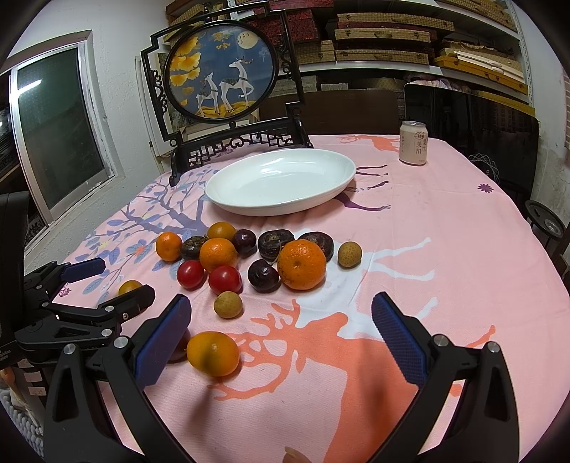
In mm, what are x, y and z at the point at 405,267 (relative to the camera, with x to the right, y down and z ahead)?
(125, 35, 196)

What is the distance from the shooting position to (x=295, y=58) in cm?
44.0

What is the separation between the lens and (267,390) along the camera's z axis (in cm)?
12.7

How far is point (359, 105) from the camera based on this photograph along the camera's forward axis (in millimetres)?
995

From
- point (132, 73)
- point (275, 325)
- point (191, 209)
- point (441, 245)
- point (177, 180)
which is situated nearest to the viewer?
point (275, 325)

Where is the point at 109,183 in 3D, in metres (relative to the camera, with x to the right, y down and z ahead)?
(-1.078, -0.304, 1.035)

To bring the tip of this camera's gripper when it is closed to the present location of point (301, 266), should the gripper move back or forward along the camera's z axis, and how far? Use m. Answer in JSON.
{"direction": "forward", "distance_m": 0.056}

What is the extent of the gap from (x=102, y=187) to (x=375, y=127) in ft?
5.40

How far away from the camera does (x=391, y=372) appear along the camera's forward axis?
0.390 feet

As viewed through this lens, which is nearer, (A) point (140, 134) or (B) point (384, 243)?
(B) point (384, 243)

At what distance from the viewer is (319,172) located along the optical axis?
401mm

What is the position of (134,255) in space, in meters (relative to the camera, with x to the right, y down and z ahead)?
(-0.237, 0.036, 0.294)

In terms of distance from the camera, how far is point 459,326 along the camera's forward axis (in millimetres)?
127

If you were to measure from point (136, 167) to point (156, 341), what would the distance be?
1.52 metres

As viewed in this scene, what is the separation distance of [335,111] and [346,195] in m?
0.98

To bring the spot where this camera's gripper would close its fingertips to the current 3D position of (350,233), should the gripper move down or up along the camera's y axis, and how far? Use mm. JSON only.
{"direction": "up", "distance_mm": 36}

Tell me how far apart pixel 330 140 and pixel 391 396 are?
0.63m

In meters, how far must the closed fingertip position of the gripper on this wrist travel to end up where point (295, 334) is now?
0.06

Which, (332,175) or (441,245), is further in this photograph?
(332,175)

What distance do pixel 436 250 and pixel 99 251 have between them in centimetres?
55.3

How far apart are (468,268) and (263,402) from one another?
0.759 ft

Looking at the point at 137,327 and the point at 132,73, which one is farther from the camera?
the point at 132,73

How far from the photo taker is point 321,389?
0.12m

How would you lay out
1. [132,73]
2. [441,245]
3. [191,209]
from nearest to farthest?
[441,245] → [191,209] → [132,73]

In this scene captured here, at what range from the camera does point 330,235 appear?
0.26 metres

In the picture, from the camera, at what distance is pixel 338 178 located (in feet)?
1.17

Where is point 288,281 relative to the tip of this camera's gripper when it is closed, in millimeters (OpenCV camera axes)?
(4, 7, 62)
